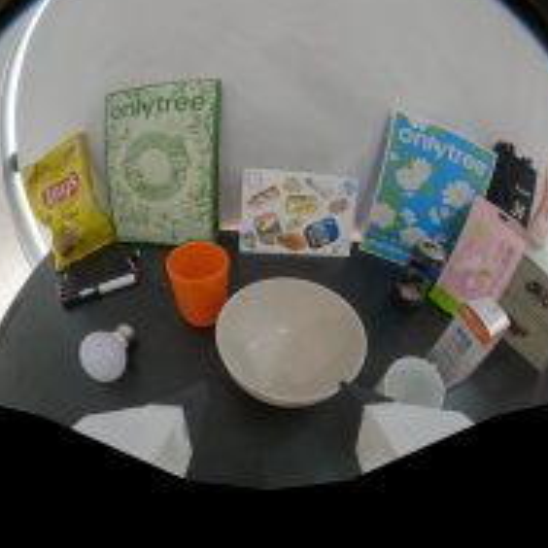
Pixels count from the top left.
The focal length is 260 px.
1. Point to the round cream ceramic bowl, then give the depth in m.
<290, 339>, 0.312 metres
